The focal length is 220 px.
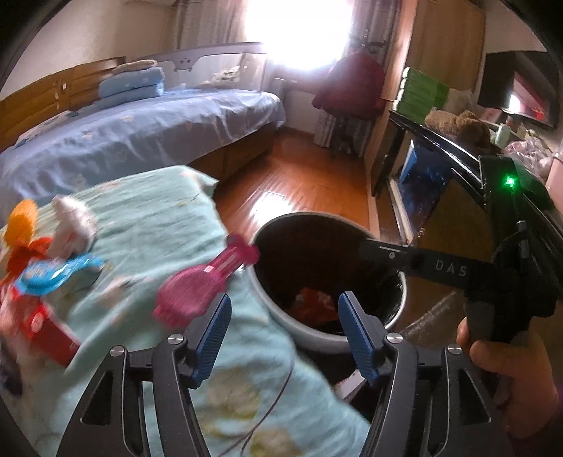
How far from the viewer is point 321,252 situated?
34.3 centimetres

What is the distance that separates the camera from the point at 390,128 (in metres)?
1.062

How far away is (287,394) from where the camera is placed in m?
0.116

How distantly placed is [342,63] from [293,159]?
3.444ft

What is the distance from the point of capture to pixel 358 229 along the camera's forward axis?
0.306m

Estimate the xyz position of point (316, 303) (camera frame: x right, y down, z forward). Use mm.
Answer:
(50, 98, 328)

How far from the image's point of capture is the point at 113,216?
0.677 ft

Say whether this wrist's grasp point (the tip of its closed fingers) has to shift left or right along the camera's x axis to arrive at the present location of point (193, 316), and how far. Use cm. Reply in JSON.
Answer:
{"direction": "left", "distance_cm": 6.2}

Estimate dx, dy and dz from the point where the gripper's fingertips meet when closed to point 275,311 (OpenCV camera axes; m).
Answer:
(-0.007, 0.025, 0.049)

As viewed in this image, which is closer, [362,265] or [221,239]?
[221,239]

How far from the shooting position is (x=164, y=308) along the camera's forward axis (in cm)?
13.1

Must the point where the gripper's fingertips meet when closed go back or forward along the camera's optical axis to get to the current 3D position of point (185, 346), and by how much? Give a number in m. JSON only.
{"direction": "back", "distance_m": 0.061}

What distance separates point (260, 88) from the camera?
4.531 feet

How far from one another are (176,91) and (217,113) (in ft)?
3.608

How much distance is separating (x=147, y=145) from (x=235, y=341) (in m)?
0.602

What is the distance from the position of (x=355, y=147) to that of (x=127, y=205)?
7.346 ft

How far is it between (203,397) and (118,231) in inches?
7.62

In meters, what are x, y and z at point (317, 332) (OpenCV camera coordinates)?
(0.027, 0.077, 0.172)

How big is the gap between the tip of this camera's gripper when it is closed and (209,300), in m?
0.057

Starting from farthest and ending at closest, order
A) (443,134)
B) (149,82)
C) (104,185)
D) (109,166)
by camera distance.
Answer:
(149,82)
(443,134)
(109,166)
(104,185)

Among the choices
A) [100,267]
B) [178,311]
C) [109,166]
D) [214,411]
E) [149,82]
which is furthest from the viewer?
[149,82]

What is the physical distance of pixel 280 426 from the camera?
0.322 ft

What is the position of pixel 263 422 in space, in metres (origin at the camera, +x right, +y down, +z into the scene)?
(-0.013, 0.112, 0.099)

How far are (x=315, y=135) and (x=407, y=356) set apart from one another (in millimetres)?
2361

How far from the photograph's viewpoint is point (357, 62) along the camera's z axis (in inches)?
52.01

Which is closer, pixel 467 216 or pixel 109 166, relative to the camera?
pixel 467 216

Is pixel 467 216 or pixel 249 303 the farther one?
pixel 467 216
